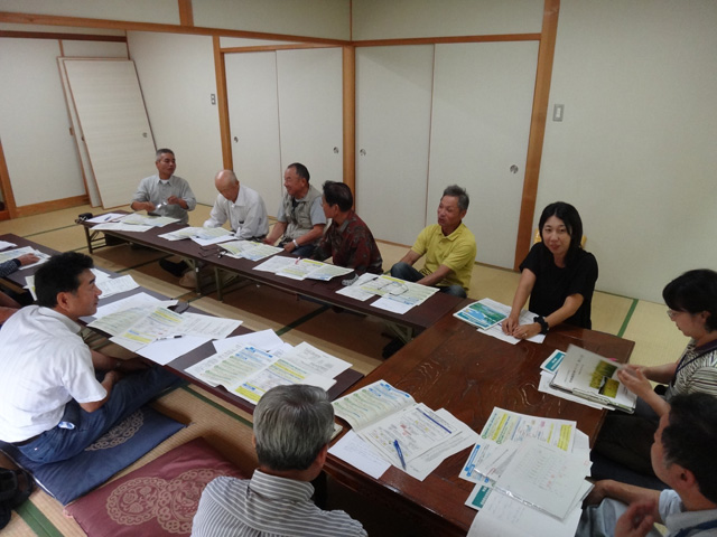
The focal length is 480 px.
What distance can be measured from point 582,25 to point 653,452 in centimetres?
341

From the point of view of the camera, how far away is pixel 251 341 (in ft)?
6.85

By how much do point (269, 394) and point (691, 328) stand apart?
4.64 ft

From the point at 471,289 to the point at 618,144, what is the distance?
1550 millimetres

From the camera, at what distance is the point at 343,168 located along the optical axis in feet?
16.9

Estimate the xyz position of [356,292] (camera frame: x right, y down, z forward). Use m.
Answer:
(-0.01, 0.13, 2.60)

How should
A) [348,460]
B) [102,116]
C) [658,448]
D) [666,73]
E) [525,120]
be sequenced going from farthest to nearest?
[102,116], [525,120], [666,73], [348,460], [658,448]

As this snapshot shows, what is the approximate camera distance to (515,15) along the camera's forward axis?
3.77 m

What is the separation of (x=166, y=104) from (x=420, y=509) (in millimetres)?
6644

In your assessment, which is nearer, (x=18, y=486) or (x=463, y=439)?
(x=463, y=439)

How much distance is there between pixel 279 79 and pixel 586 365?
4.63 m

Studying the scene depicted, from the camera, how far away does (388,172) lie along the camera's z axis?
16.1 ft

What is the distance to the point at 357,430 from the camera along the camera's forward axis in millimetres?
1501

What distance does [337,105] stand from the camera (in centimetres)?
498

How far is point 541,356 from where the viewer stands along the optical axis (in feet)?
6.42

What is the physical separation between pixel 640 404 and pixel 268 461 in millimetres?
1515

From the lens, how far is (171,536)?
5.62 ft

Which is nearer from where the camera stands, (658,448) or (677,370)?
(658,448)

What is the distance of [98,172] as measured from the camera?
6430 millimetres

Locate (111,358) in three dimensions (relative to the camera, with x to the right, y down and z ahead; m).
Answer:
(-1.20, 0.44, 2.33)

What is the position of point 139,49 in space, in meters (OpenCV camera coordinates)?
(-2.99, -2.99, 6.55)

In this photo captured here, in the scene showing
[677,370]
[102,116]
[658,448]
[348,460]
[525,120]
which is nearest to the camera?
[658,448]

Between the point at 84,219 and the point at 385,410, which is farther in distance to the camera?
the point at 84,219
